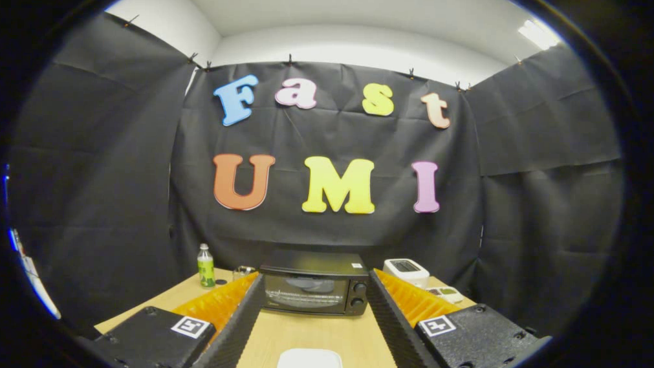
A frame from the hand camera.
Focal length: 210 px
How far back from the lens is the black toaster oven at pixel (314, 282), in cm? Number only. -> 51.0
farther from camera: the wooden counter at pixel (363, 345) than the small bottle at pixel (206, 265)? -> No.
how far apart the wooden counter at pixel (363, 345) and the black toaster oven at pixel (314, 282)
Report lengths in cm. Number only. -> 25.1
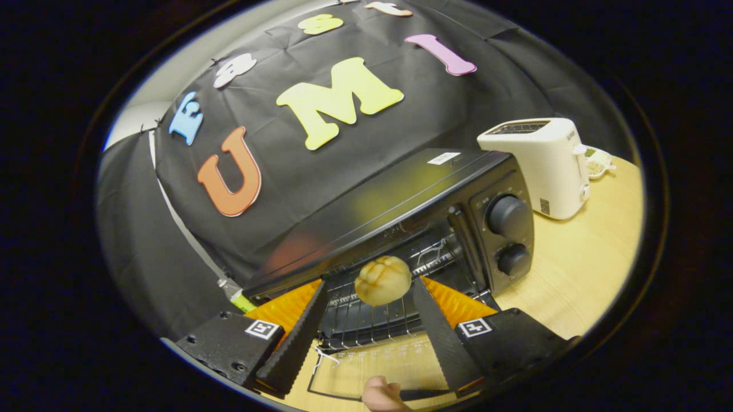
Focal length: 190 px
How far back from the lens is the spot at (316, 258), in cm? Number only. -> 13.6
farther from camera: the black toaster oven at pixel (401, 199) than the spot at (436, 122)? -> No.
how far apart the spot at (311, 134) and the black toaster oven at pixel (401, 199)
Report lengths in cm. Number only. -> 47.0
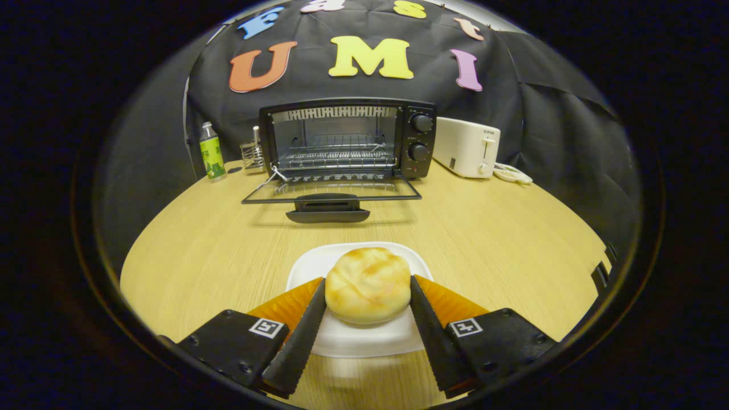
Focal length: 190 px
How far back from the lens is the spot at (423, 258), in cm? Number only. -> 20.6
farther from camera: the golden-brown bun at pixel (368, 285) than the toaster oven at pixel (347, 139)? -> No.
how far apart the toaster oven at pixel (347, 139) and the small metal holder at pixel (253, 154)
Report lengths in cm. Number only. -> 28.7
